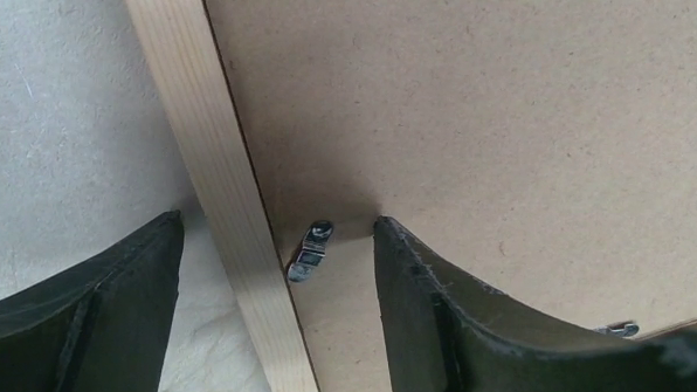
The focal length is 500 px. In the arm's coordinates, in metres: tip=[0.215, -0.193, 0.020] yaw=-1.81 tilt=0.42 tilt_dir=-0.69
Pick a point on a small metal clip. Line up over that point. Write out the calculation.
Small metal clip: pixel (310, 254)
Spot straight below the gripper: (278, 222)
Offset right in the image ~ 0.009 m
Offset up in the image ~ -0.011 m
Image right, in the arm's axes = (cos(yaw), sin(yaw)) = (cos(-1.81), sin(-1.81)) = (-0.237, -0.972)
Image up, in the arm's axes = (-sin(yaw), cos(yaw)) = (0.972, -0.237)
Move = offset right * image right + offset up * image up = 0.009 * (-0.237, -0.972) + (-0.011) * (0.972, -0.237) = (-0.013, -0.006) m
Goal = tip + move = (0.215, -0.193) + (-0.013, -0.006) = (0.202, -0.199) m
Distance to move = sqrt((-0.013)**2 + (-0.006)**2) = 0.014 m
Lined up to begin with (within 0.02 m)? 0.014 < 0.02, so yes
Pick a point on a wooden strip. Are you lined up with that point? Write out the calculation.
Wooden strip: pixel (204, 115)
Spot straight below the gripper: (278, 222)
Offset right in the image ~ -0.020 m
Offset up in the image ~ 0.038 m
Image right, in the arm's axes = (cos(yaw), sin(yaw)) = (cos(-1.81), sin(-1.81)) = (-0.237, -0.972)
Image up, in the arm's axes = (-sin(yaw), cos(yaw)) = (0.972, -0.237)
Move = offset right * image right + offset up * image up = -0.020 * (-0.237, -0.972) + 0.038 * (0.972, -0.237) = (0.042, 0.010) m
Goal = tip + move = (0.215, -0.193) + (0.042, 0.010) = (0.257, -0.183) m
Distance to move = sqrt(0.042**2 + 0.010**2) = 0.043 m
Lined up (within 0.02 m)? 0.043 >= 0.02, so no
